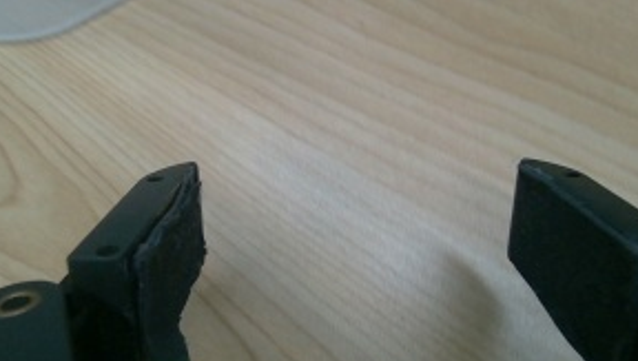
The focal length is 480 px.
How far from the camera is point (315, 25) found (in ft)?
0.504

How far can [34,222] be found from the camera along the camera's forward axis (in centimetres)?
11.6

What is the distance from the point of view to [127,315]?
2.49 inches

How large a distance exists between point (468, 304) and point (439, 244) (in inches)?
0.60

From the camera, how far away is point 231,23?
5.98 inches

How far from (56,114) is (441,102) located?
0.109 metres

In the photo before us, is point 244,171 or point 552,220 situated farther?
point 244,171

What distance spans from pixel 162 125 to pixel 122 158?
0.045 feet

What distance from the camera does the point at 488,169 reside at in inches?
5.14

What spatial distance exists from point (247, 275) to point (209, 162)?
0.032 m

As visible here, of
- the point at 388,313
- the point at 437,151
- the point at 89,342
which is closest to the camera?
the point at 89,342

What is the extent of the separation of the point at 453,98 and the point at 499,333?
6.7 centimetres

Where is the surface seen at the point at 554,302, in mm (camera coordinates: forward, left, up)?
(82, -40, -20)

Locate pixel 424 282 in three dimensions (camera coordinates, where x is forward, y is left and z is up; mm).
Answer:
(114, -25, -24)

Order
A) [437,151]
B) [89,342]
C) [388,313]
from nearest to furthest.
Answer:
[89,342]
[388,313]
[437,151]

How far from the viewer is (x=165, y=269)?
72 millimetres

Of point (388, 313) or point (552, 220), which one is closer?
point (552, 220)

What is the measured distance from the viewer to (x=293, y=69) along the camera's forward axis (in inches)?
5.66

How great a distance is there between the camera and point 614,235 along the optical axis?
68 millimetres

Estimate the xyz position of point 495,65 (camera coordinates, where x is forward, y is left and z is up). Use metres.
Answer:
(0.149, -0.055, 0.036)

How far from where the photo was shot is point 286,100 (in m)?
0.138

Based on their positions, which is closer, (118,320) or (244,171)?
(118,320)

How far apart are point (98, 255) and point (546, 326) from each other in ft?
0.316
